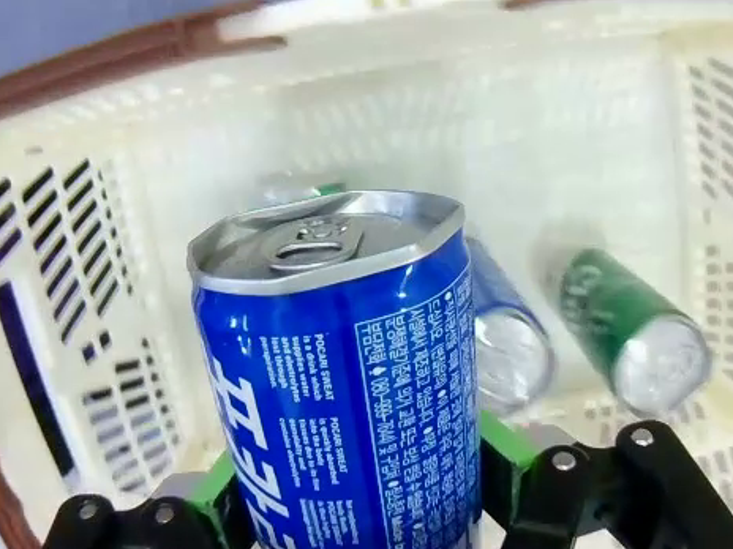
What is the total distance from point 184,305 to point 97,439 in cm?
12.5

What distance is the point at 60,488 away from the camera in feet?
0.74

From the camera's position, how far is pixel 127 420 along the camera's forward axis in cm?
30.5

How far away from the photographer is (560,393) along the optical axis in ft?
1.24

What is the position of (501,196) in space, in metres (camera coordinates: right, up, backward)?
(0.085, 0.048, -0.348)

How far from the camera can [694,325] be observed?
0.762 feet

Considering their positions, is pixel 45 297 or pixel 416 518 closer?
pixel 416 518

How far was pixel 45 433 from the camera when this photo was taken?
231 mm

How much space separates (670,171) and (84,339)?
37.0cm

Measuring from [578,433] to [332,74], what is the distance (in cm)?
27.2

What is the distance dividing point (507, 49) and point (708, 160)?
0.14 metres

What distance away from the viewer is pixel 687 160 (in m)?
0.32

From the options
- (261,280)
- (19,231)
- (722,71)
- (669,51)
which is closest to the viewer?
(261,280)

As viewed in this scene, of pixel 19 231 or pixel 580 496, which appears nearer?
pixel 580 496

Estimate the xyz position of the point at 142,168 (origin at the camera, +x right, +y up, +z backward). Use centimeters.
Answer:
(-14.5, 6.9, -34.7)

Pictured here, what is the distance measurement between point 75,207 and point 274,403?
0.24 m

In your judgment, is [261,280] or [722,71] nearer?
[261,280]

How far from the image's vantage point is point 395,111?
1.100 feet

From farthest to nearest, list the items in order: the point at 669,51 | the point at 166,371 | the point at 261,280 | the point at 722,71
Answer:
the point at 166,371 → the point at 669,51 → the point at 722,71 → the point at 261,280

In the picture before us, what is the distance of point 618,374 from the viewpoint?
0.24 meters

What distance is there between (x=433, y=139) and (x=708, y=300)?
209 mm

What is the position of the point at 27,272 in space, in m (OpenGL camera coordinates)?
(-0.157, 0.000, -0.234)

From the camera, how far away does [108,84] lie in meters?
0.15
